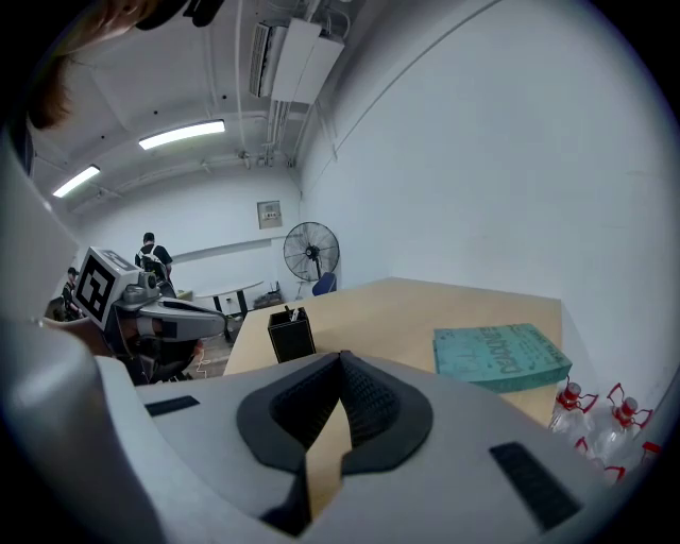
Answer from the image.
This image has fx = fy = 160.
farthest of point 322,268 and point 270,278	point 270,278
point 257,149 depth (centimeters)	237
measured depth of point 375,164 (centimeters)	108
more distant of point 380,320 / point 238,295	point 238,295
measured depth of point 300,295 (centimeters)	339
